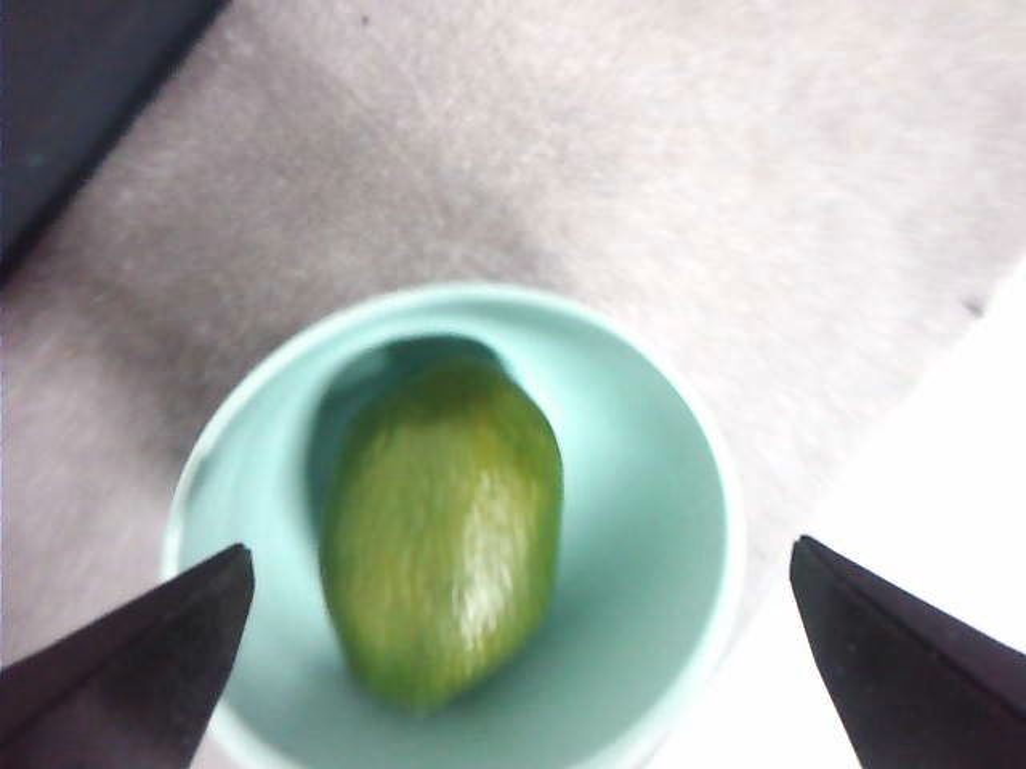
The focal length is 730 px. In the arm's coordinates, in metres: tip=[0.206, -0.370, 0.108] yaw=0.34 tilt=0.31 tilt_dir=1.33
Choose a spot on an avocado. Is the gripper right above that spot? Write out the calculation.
Avocado: at (441, 527)
Going straight down, the gripper lands at: (499, 502)
Offset right in the image ≈ -0.012 m
Offset up in the image ≈ -0.005 m
Image right, in the arm's axes = (cos(yaw), sin(yaw)) = (cos(0.34), sin(0.34)) = (0.943, 0.333)
Image up, in the arm's axes = (-sin(yaw), cos(yaw)) = (-0.333, 0.943)
Move = offset right * image right + offset up * image up = -0.012 * (0.943, 0.333) + (-0.005) * (-0.333, 0.943) = (-0.010, -0.009) m
New position = tip + move = (0.206, -0.370) + (-0.010, -0.009) = (0.196, -0.379) m
Distance to move = sqrt((-0.010)^2 + (-0.009)^2) = 0.013 m
Lined up (within 0.02 m)? 0.013 < 0.02, so yes
